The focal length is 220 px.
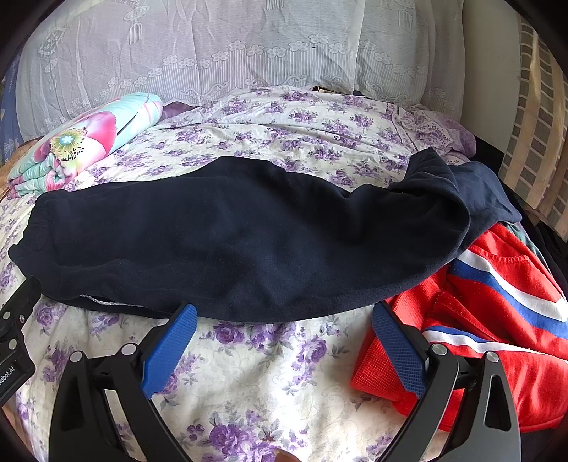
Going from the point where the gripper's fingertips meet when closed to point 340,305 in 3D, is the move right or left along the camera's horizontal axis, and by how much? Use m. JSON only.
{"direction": "right", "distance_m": 0.033}

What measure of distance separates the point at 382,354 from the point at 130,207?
0.277 meters

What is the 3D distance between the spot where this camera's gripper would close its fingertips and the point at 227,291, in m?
0.036

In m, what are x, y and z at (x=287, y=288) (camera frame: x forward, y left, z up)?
(0.138, -0.002, -0.029)

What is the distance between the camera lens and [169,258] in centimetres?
16.9

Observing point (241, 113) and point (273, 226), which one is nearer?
point (273, 226)

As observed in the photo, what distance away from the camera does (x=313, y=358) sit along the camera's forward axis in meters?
0.133

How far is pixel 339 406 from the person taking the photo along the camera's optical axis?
0.107 meters

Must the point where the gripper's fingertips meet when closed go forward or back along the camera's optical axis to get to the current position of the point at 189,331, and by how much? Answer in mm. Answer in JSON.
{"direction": "back", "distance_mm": 32}

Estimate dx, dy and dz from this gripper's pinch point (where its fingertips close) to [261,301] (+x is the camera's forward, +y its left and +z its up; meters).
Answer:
(-0.006, 0.015, 0.003)

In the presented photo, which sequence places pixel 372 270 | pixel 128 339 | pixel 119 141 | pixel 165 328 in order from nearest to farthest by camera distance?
pixel 165 328
pixel 128 339
pixel 372 270
pixel 119 141

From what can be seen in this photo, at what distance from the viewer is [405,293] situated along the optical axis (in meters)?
0.167

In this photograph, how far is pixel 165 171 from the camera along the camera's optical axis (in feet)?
1.054

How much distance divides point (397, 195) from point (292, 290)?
161mm

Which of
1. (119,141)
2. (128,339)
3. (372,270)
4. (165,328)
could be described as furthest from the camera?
(119,141)

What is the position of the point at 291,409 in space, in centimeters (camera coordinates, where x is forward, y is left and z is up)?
(10.3, -0.4, -9.9)

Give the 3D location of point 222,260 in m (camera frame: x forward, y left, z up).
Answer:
(0.158, 0.046, -0.013)

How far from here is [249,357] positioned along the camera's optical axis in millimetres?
125

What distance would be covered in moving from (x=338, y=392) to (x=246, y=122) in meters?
0.530

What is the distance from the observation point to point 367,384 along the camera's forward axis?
0.348ft

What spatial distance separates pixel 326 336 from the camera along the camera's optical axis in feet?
0.476

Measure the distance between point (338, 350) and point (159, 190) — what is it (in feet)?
0.812

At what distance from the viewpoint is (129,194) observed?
21.1 centimetres

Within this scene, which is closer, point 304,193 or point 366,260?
point 366,260

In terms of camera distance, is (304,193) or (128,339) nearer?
(128,339)

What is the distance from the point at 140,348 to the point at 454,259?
0.241 m

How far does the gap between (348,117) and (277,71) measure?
23.0cm
